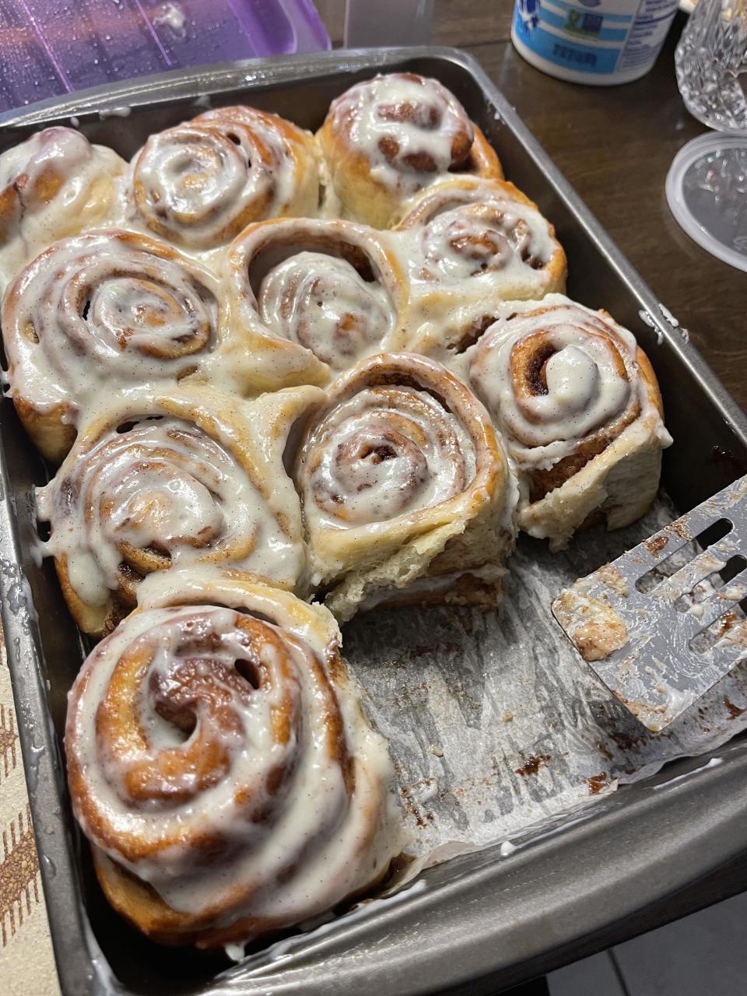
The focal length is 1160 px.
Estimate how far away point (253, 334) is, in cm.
42.0
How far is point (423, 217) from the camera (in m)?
0.46
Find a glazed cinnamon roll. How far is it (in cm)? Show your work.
Pixel: (226, 764)
Endpoints: (184, 582), (265, 931)
Size in pixels = sqrt((265 - 184)^2 + (931 - 582)^2) = 358 px
Actual size ≈ 10.3 cm
Depth = focal length * actual size / size in pixels = 1160 * 10.3 / 358 = 33.4 cm
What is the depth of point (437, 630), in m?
0.43
